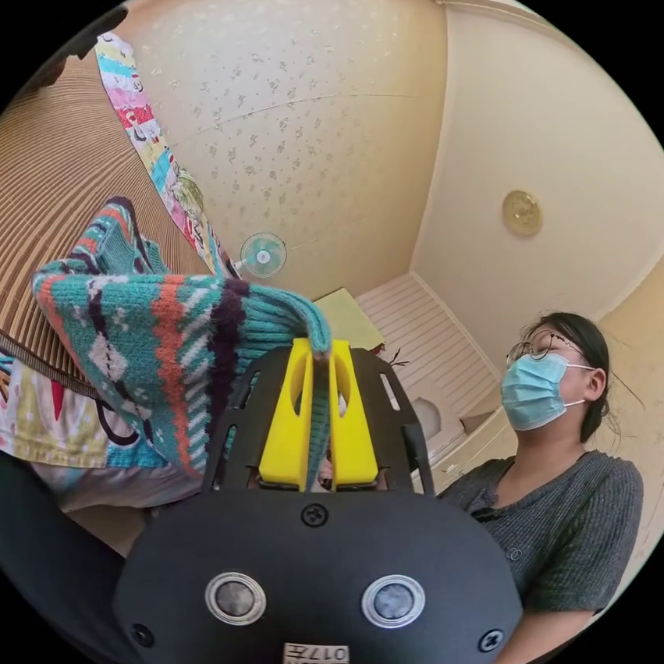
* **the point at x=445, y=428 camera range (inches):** 108.9
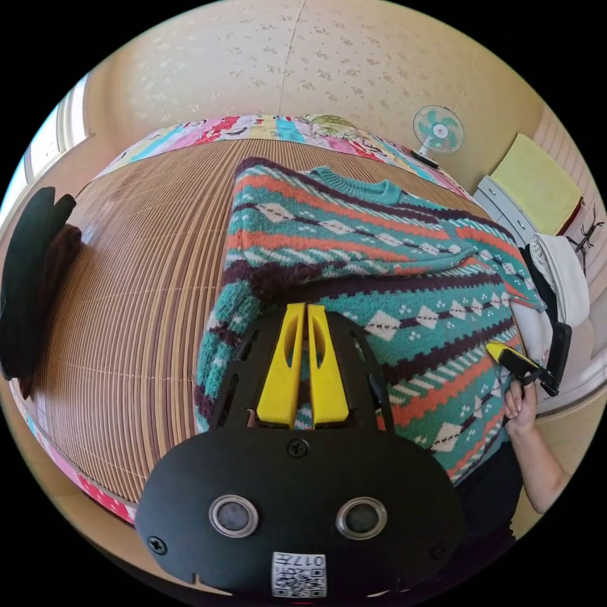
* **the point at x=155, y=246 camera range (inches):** 8.3
